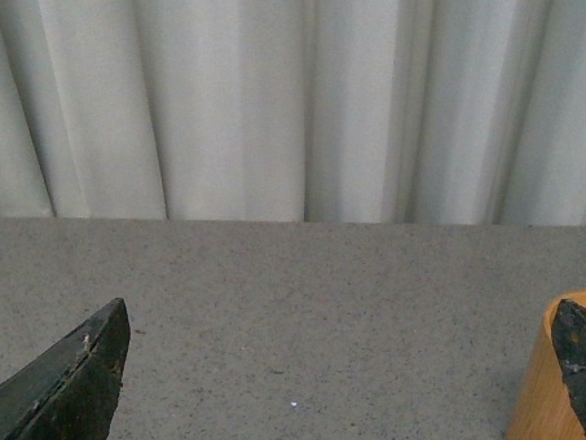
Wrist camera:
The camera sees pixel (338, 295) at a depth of 52.1 cm.
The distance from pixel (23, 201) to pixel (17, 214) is 2.4 cm.
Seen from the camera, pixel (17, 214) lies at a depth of 63.7 cm.
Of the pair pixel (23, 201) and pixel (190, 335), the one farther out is pixel (23, 201).
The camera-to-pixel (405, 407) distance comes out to 41.5 cm.
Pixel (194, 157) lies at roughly 60.4 cm from the camera.
